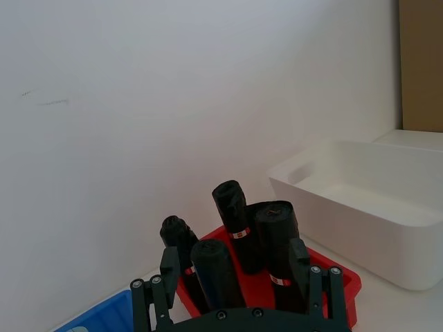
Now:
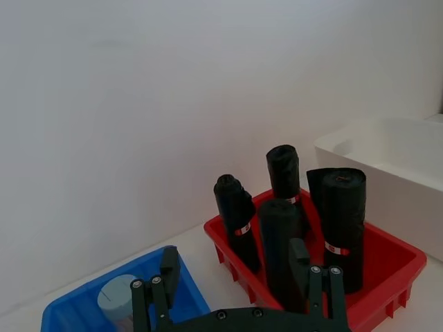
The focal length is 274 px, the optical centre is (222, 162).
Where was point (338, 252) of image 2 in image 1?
[281, 283]
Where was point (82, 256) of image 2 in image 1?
[43, 309]
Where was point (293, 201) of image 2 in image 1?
[243, 234]
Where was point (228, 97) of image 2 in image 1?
[180, 138]
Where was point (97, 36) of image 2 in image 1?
[44, 97]
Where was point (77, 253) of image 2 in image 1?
[38, 307]
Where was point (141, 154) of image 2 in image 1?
[98, 201]
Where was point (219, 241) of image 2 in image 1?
hidden
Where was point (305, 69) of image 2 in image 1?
[254, 103]
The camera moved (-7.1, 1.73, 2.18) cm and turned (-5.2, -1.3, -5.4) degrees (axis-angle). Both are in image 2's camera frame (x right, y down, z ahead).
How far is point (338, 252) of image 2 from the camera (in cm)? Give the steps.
Same point in image 1: (281, 283)
Lens distortion: small
With the camera's turn undone = (281, 283) rotated by (5.2, 1.3, 5.4) degrees = (275, 260)
Shift in x = 275 - 338 = -63 px
Pixels from centre = 275 - 222 = 53 px
Depth = (focal length × move right - pixels from centre × move ahead) / shift = (274 × (-7.1) - 53 × 2.18) / (-63) = (-1945.4 - 115.54) / (-63) = -2060.94 / (-63) = 32.7 cm
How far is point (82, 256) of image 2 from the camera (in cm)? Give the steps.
Same point in image 1: (43, 309)
Lens distortion: small
With the camera's turn undone = (43, 309) rotated by (5.2, 1.3, 5.4) degrees = (47, 261)
Shift in x = 47 - 82 = -35 px
Pixels from centre = 47 - 222 = -175 px
Depth = (focal length × move right - pixels from centre × move ahead) / shift = (274 × (-7.1) - (-175) × 2.18) / (-35) = (-1945.4 - (-381.5)) / (-35) = -1563.9 / (-35) = 44.7 cm
